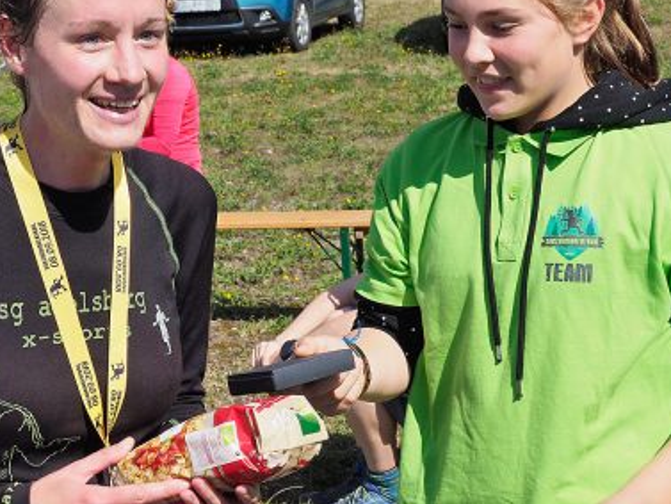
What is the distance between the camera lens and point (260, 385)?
207cm

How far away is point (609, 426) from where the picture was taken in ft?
7.27

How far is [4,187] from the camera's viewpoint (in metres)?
2.12

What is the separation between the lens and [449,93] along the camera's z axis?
531 inches

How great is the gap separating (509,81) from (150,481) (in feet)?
2.77

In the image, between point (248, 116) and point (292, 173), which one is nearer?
point (292, 173)

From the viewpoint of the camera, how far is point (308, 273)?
8431mm

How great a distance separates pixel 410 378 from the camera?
2408 mm

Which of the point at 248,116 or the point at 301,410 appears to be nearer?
the point at 301,410

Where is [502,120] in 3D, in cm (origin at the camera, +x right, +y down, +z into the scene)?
(27, -22, 231)

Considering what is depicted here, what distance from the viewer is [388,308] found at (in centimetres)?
239

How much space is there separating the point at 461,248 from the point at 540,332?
7.4 inches

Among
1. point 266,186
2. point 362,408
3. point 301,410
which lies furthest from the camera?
point 266,186

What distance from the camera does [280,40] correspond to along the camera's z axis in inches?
630

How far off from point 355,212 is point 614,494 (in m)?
5.13

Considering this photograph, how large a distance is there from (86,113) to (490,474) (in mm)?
864

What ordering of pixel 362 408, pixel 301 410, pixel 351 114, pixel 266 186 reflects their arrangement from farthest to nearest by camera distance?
pixel 351 114
pixel 266 186
pixel 362 408
pixel 301 410

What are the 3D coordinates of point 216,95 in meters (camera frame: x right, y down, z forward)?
(-1.18, -1.55, 13.84)

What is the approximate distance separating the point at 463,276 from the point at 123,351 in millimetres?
563

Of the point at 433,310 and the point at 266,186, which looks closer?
the point at 433,310

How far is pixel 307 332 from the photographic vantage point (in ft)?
15.3

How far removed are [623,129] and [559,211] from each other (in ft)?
0.58

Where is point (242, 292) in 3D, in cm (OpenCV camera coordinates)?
(-53, 24, 809)
